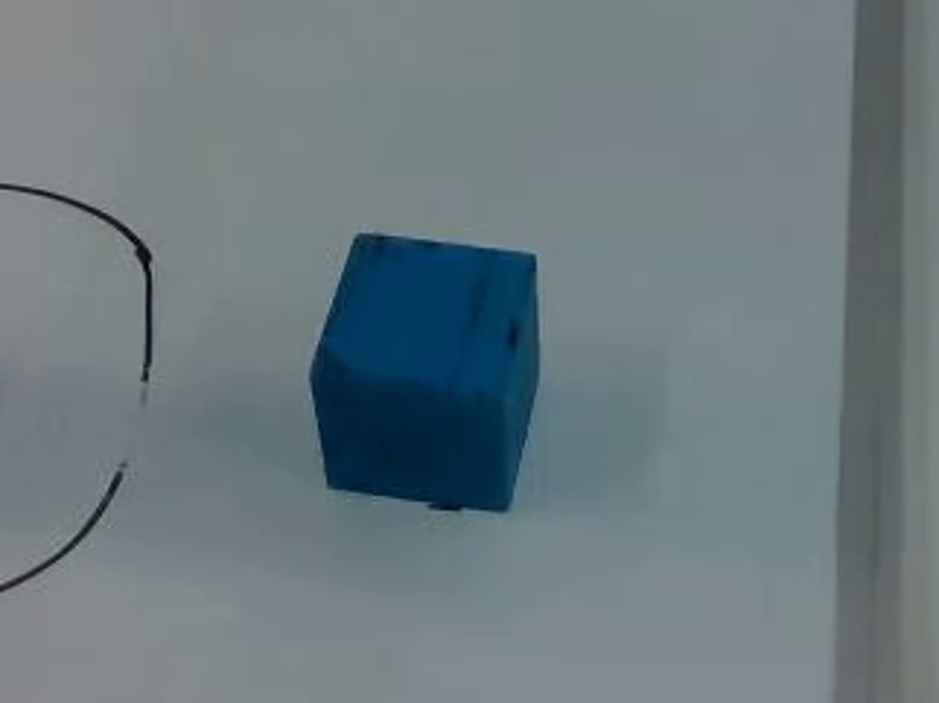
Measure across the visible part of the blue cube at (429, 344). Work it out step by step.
Real size ≈ 6.7 cm
Edges: (404, 497), (446, 244)
Apparent size = √((446 − 404)² + (497 − 244)²) = 256 px
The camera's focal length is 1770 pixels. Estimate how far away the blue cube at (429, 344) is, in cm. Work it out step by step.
Distance from the camera = focal length × real size / apparent size = 1770 × 6.7 / 256 = 46.3 cm
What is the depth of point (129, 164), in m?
0.554
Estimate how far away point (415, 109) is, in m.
0.570
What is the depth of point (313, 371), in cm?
43.6
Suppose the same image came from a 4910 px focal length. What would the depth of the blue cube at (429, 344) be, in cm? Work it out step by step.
Distance from the camera = focal length × real size / apparent size = 4910 × 6.7 / 256 = 128.5 cm
